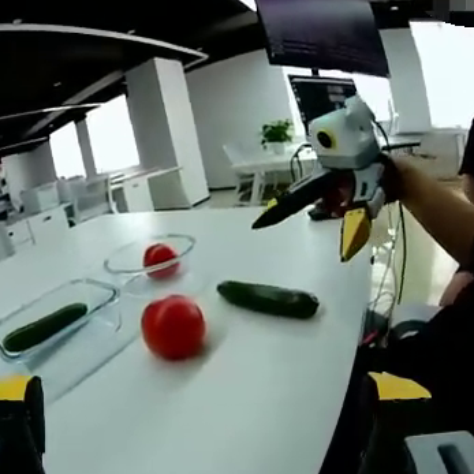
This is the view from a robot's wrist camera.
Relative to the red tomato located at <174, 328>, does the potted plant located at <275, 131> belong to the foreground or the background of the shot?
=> the background
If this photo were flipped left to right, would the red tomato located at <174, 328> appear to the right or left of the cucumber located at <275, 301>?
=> right
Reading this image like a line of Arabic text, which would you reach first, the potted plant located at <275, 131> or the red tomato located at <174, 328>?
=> the potted plant
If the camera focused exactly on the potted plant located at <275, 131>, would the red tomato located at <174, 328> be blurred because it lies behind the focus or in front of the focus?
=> in front of the focus
